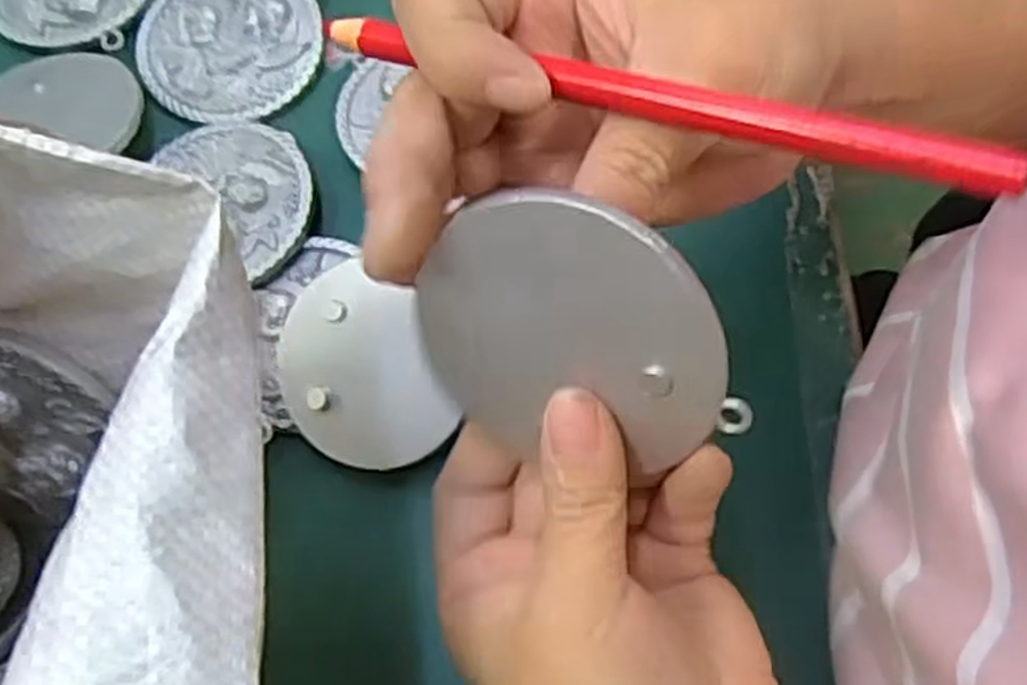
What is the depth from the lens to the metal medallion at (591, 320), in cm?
21.5
